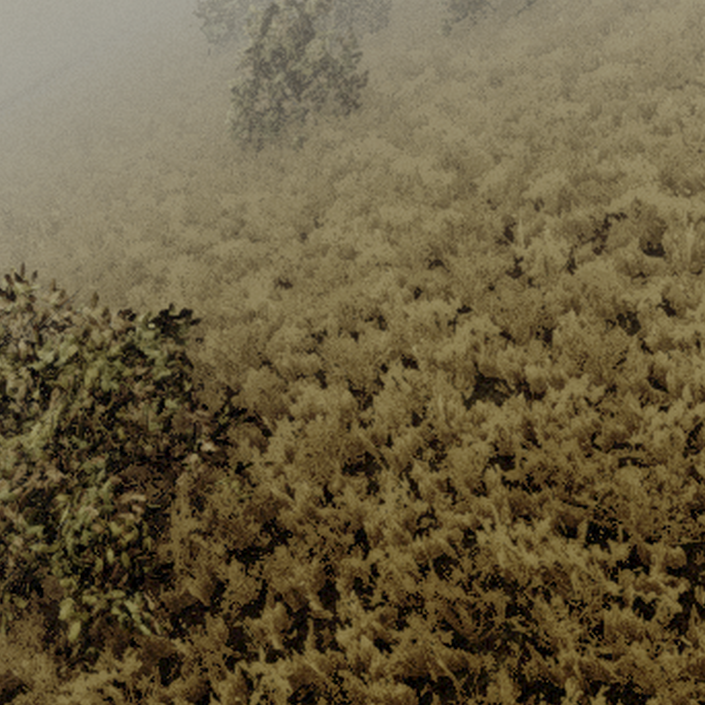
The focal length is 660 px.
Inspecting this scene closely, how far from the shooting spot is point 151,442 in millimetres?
5467

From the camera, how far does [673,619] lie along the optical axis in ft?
16.9

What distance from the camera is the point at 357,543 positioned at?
6.24 m

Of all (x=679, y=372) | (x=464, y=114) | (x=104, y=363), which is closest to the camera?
(x=104, y=363)

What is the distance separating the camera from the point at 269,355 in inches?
334

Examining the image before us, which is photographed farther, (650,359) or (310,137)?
(310,137)

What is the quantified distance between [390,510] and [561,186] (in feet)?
18.4

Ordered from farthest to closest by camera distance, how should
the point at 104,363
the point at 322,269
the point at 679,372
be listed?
the point at 322,269, the point at 679,372, the point at 104,363

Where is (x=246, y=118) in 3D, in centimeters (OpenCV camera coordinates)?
(-244, -539, 1434)

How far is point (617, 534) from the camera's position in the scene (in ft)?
18.7

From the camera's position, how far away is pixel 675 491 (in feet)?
18.2

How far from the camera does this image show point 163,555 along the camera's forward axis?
19.5 ft

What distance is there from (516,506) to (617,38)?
10643 mm

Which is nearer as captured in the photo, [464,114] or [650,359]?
[650,359]

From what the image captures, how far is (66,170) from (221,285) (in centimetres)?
1329

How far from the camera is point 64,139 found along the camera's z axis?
23353mm

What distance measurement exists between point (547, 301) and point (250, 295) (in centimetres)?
385

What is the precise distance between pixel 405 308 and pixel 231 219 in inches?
206

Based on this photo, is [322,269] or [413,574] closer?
[413,574]

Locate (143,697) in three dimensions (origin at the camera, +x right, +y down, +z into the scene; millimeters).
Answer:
(-1674, 2635, 5420)

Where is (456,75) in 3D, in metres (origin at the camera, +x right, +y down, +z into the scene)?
(2.28, -6.24, 14.54)

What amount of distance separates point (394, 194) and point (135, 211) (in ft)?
21.9
